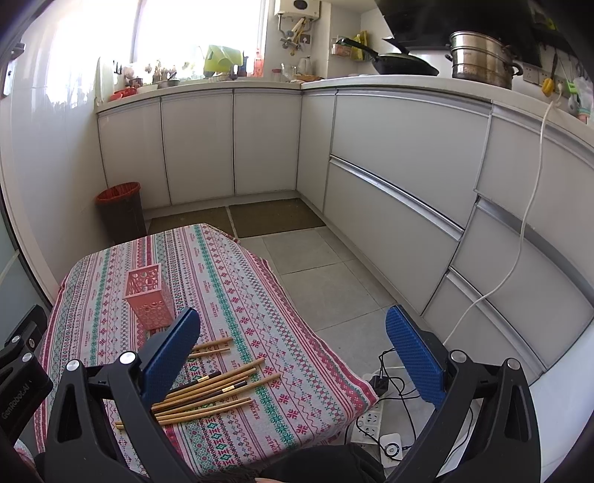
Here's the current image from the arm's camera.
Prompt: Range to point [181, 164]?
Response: The depth is 112.2 cm.

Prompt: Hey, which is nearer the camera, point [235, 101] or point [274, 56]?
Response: The closer one is point [235, 101].

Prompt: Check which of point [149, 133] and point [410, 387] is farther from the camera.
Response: That would be point [149, 133].

